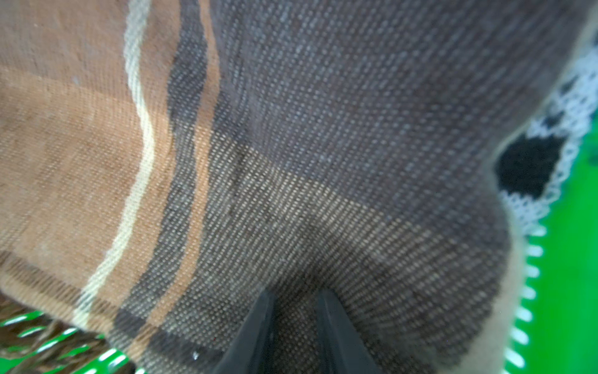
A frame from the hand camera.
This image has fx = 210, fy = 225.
Determine whether the spot at pixel (265, 19) or the spot at pixel (110, 223) is closer to the camera.
spot at pixel (265, 19)
For this image, determine the depth of the spot at pixel (206, 295). Measure in inches. Round it.
4
Estimate how far from the lens the spot at pixel (226, 12) is. Measure in inches. Round it.
3
Straight-line distance, the spot at pixel (265, 19) to the spot at pixel (538, 231)? Measure in inches. Round it.
4
Tell me the distance from the viewpoint to the spot at pixel (252, 73). Measure in inches. Round it.
3
Quick one: depth of the spot at pixel (172, 359)? Measure in inches. Round it.
4
